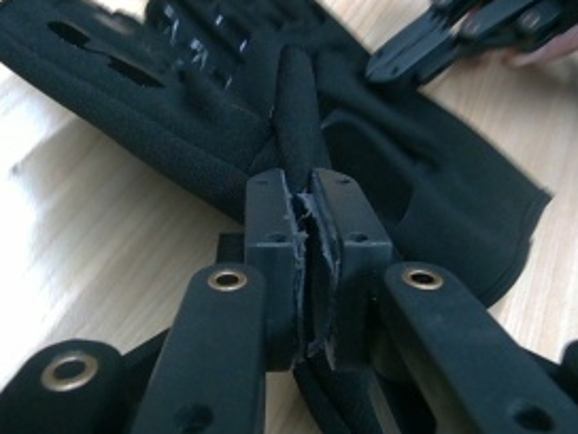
### How far into the scene is pixel (52, 184), counting from the camera in centimeters? Round it.
Approx. 15 centimetres

### How far into the scene is the glove at (156, 120), counting from the camera in centimeters? Round it.
Approx. 14 centimetres

### How far into the scene is pixel (530, 86), counting from the camera in centimeters? Round it.
Approx. 31 centimetres

### How far into the scene is pixel (494, 45), counting from the camera in centimeters? Round it.
Approx. 20 centimetres

